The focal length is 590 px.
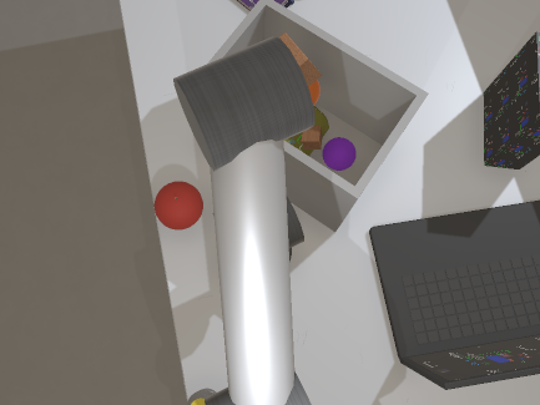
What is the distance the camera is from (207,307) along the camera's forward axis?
3.305 feet

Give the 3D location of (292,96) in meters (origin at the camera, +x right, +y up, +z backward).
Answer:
(0.019, 0.091, -0.504)

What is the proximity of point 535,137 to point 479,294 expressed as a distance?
0.27 meters

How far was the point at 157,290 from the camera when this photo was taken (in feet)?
5.29

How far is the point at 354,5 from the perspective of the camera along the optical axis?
1.17m

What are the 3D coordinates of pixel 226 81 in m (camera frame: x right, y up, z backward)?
(-0.037, 0.103, -0.497)

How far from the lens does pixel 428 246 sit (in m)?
1.04

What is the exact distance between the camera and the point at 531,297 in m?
1.02

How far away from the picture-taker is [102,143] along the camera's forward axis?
5.635ft

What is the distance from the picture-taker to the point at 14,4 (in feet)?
6.00

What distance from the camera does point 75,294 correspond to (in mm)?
1601

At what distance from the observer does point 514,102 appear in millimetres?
984

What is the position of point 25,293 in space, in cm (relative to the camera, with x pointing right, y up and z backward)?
(-66.6, -24.7, -159.6)
